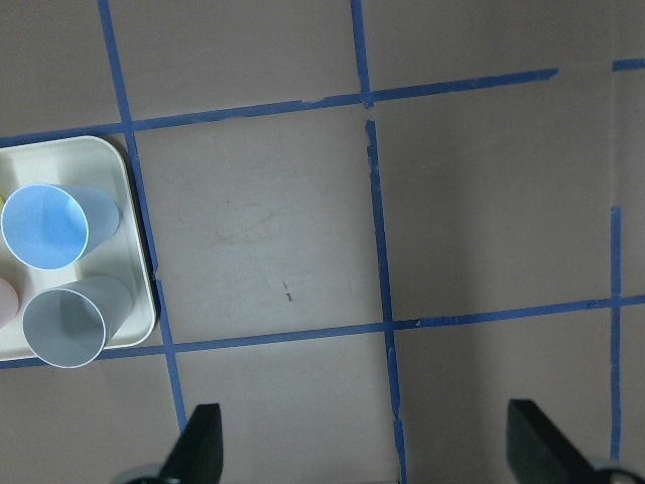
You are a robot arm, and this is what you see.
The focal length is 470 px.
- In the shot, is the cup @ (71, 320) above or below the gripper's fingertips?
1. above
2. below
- 1. above
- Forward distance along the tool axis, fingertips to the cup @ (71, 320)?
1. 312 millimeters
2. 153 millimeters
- 1. 312 millimeters
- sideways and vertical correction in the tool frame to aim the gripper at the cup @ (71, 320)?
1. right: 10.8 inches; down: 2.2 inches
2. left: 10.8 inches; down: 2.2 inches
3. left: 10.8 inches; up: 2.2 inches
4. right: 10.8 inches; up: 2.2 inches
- 2. left: 10.8 inches; down: 2.2 inches
